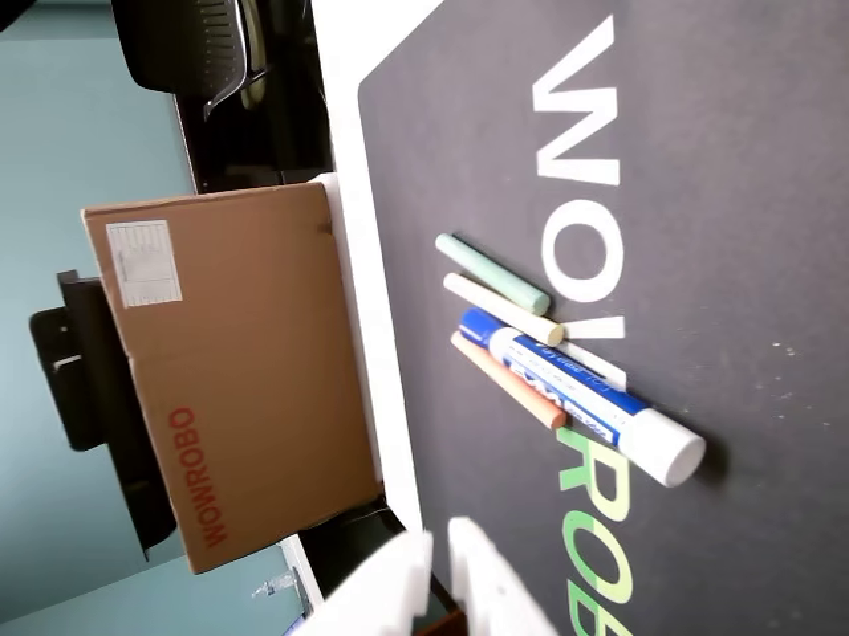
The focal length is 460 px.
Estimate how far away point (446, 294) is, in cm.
27.2
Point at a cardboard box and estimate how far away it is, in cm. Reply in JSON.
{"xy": [227, 384], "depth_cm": 47.3}
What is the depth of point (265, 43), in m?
1.626
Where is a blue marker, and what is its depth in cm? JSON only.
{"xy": [583, 398], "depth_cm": 16.4}
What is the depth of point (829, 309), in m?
0.108
